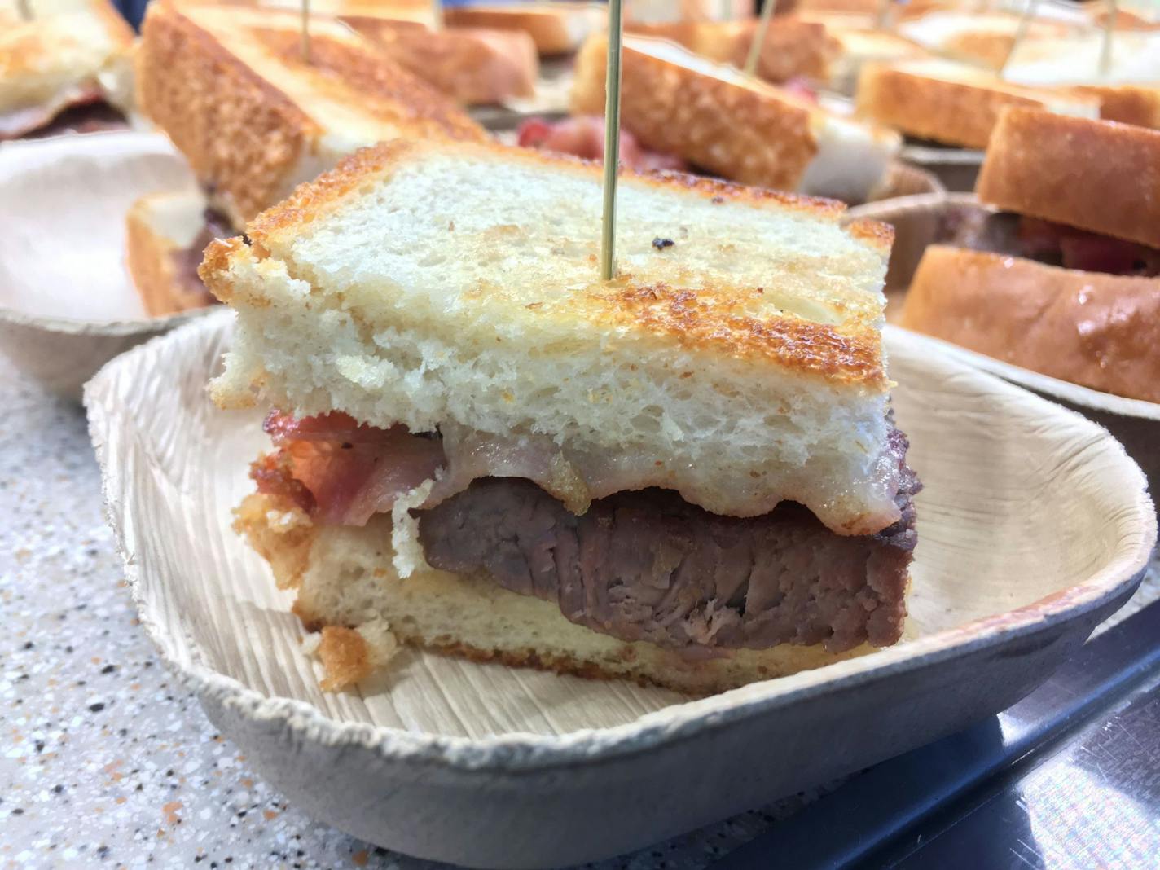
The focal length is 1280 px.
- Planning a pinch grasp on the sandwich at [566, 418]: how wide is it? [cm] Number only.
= 7.5
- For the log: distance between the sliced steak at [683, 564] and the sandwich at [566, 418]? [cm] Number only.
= 2.1
